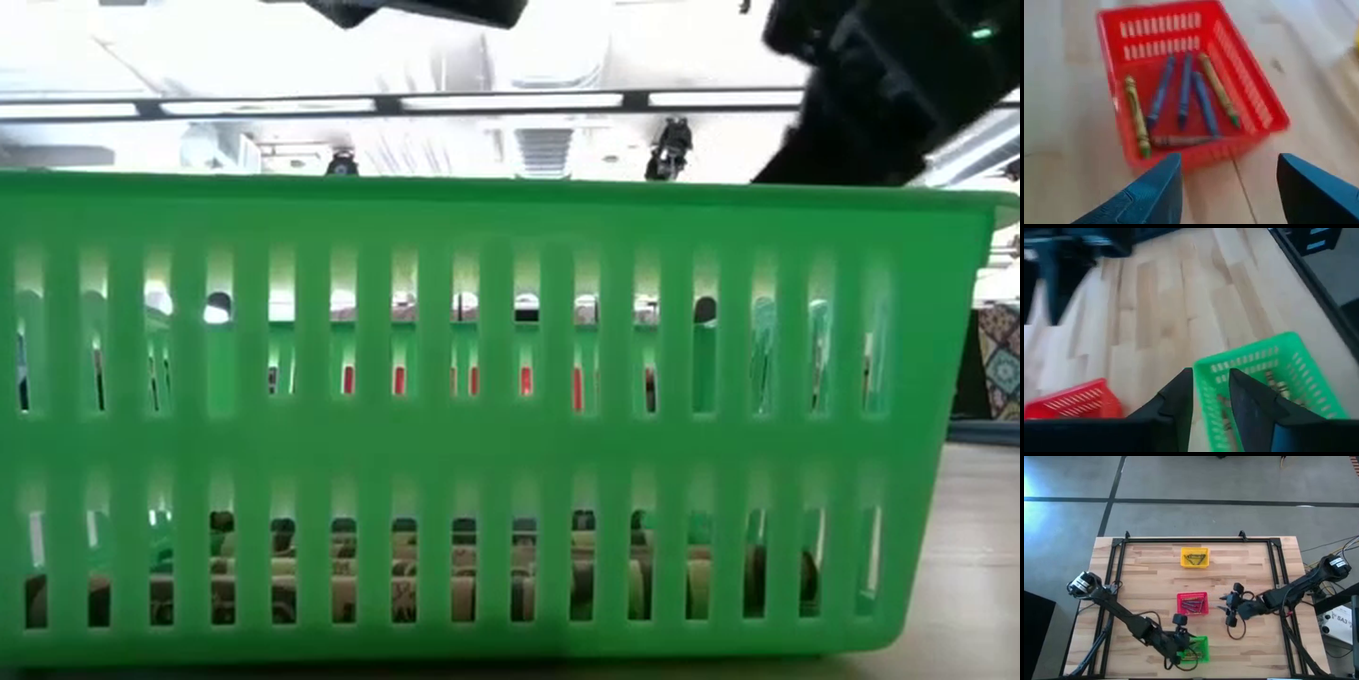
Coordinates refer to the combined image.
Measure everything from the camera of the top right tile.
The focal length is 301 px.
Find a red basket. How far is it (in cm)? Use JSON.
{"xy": [1161, 10], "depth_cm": 27.0}
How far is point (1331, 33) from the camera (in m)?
0.362
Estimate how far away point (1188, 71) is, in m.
0.288
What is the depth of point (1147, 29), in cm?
27.7
